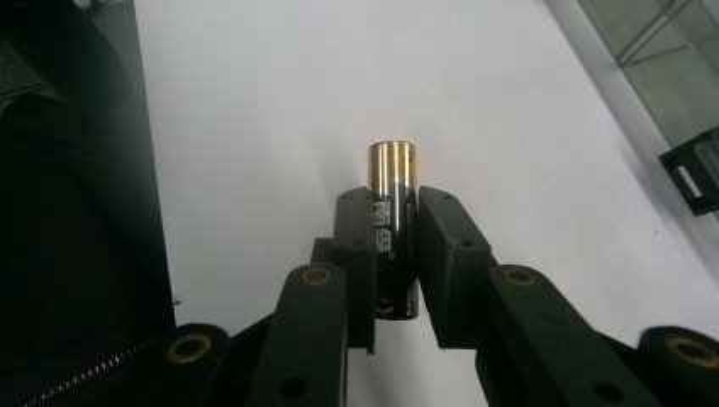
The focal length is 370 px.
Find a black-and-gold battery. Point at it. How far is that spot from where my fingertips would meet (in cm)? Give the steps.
Where the fingertips would meet: at (388, 224), depth ≈ 11.2 cm
Black-and-gold battery: at (392, 155), depth ≈ 9.8 cm
Ahead = object depth − fingertip depth = 9.8 − 11.2 = -1.4 cm
Right of the fingertips ≈ 0.0 cm
Down from the fingertips ≈ -1.9 cm
Straight-line distance = √(ahead² + right² + down²) = √((-1.4)² + 0.0² + (-1.9)²) = 2.4 cm
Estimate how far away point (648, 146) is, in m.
0.155
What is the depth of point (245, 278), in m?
0.146
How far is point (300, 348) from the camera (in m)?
0.054
